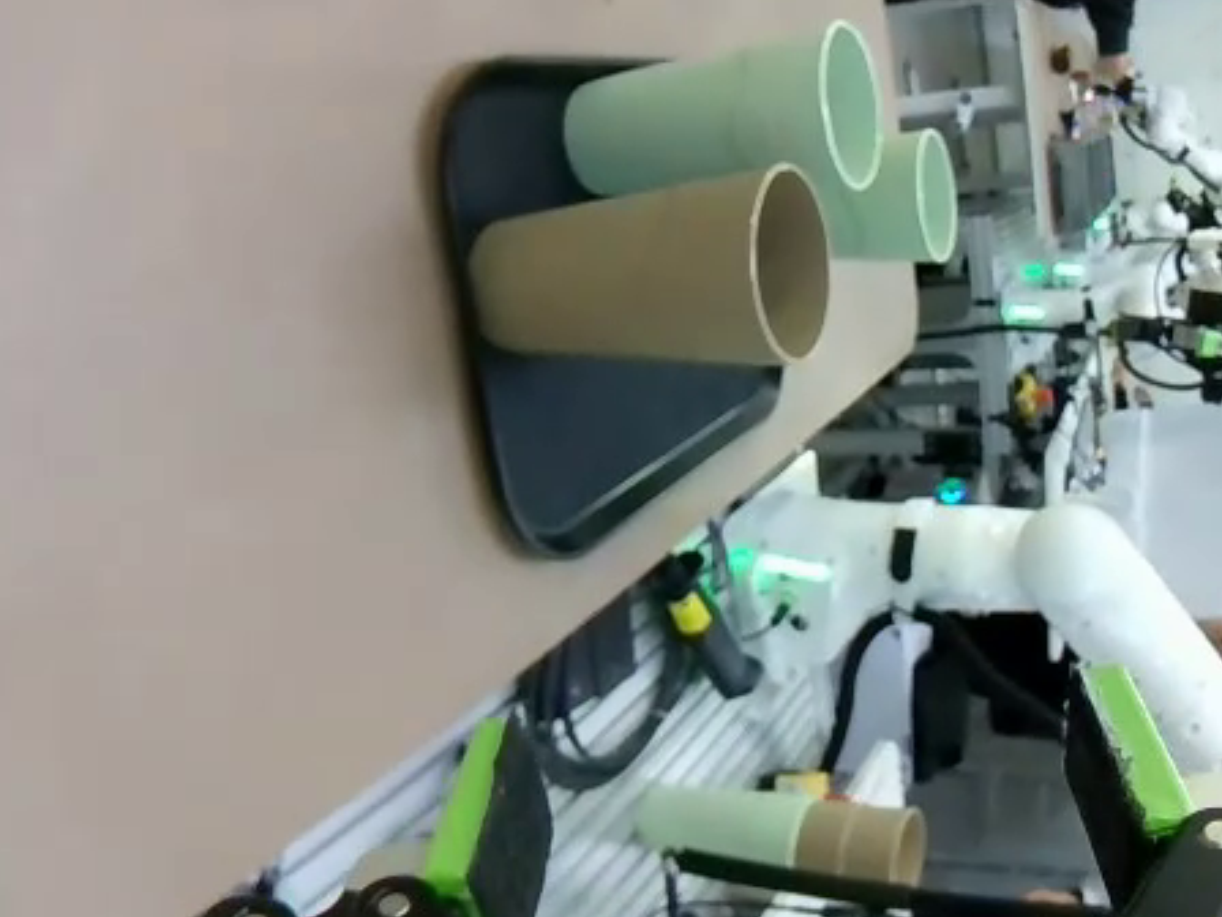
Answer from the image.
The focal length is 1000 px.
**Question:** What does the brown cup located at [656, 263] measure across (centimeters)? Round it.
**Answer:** Roughly 7 cm.

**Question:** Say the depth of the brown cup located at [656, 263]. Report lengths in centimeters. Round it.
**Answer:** Roughly 41 cm.

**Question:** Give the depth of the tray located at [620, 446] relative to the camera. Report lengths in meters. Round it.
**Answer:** Roughly 0.58 m.

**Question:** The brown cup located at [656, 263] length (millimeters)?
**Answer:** Roughly 166 mm.

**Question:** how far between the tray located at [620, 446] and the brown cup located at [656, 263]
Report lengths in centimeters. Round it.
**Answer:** Roughly 20 cm.

